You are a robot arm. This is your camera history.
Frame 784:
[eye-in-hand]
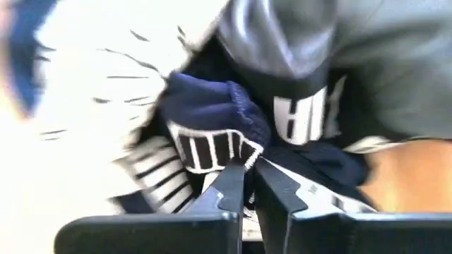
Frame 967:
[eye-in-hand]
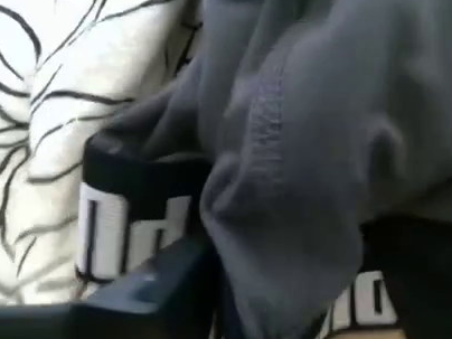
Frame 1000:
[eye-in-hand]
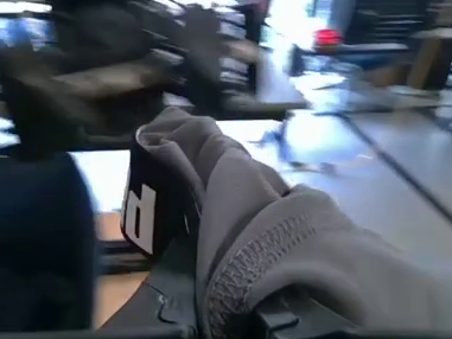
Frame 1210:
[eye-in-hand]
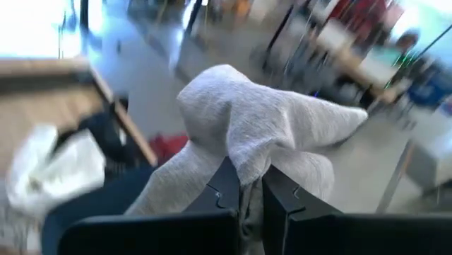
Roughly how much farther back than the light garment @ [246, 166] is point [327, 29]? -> 96.9 inches
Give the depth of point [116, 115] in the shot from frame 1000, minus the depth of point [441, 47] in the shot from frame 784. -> 5.2 inches
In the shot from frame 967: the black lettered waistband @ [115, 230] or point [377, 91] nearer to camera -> point [377, 91]
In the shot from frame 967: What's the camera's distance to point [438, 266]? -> 2.7 inches
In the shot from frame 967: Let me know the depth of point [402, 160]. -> 2.8 inches
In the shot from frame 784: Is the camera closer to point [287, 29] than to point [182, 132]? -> yes
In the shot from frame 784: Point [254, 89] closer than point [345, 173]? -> yes
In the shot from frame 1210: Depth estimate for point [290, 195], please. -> 2.7 inches
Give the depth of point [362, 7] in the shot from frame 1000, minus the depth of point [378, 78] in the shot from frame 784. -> 81.6 inches
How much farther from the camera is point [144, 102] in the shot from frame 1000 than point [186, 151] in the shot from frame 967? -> 5.3 inches
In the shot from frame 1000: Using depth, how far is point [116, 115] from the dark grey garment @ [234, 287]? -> 6.7 inches
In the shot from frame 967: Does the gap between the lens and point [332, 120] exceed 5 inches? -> no
